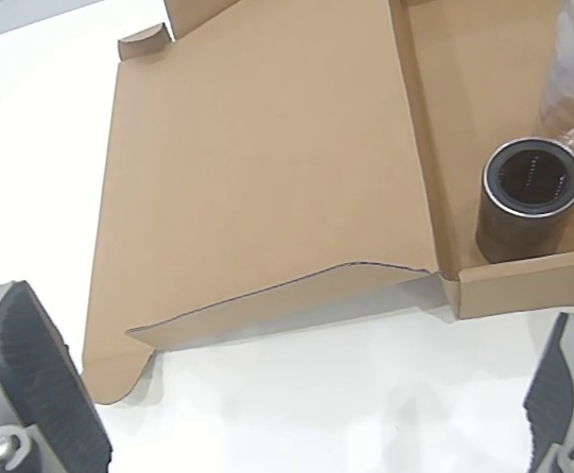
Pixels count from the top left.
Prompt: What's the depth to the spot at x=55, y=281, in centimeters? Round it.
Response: I'd say 43 centimeters.

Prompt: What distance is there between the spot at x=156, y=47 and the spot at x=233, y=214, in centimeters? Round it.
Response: Around 24 centimeters.

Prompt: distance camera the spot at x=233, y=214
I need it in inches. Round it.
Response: 14 inches or so.

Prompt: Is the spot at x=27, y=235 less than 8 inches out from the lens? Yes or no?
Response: No.

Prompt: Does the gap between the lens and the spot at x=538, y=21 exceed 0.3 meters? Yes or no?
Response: Yes.

